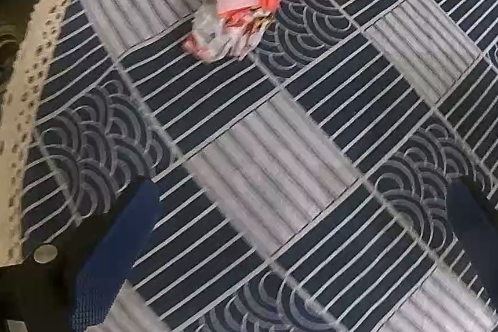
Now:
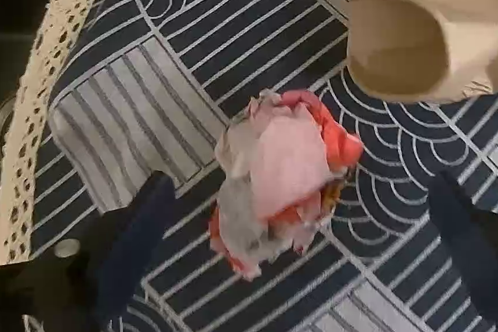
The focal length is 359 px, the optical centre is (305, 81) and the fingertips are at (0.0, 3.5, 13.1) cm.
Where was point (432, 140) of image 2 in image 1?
[326, 15]
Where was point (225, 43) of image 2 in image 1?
out of view
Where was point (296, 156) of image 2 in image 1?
out of view
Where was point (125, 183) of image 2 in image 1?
[128, 27]
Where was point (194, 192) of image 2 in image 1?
[173, 32]
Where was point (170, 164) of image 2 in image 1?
[160, 16]
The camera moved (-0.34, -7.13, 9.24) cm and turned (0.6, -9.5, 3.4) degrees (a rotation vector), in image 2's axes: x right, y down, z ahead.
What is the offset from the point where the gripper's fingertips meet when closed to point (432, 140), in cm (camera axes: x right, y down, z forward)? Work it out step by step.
Same point in image 1: (326, 15)
Lens distortion: small
Corrected for the turn = (326, 15) rotated by (-0.6, 9.5, -3.4) degrees = (383, 14)
Parallax in y = 14 − 140 = -126 px
Pixels from centre = 14 − 81 = -67 px
Depth = (focal length × move down − pixels from centre × move ahead) ÷ parallax = (359 × (-7.13) − (-67) × 9.24) ÷ (-126) = (-2559.67 − (-619.08)) ÷ (-126) = -1940.59 ÷ (-126) = 15.4 cm
Right of the camera ≈ 5.8 cm
Down from the camera ≈ 2.7 cm
Offset = (right, down, depth) − fingertips = (5.8, 2.7, 15.4) − (0.0, 3.5, 13.1) = (5.8, -0.8, 2.3) cm
Between the fingers? no
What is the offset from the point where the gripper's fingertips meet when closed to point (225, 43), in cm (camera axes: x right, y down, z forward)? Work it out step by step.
Same point in image 1: out of view, so can't triangulate
Depth ≈ 16.6 cm
Right of the camera = (x − centre x) × depth ÷ focal length = (225 − 305) × 16.6 ÷ 359 = -3.7 cm
Down from the camera = (y − centre y) × depth ÷ focal length = (43 − 81) × 16.6 ÷ 359 = -1.8 cm
Offset = (right, down, depth) − fingertips = (-3.7, -1.8, 16.6) − (0.0, 3.5, 13.1) = (-3.7, -5.3, 3.5) cm
Between the fingers? no
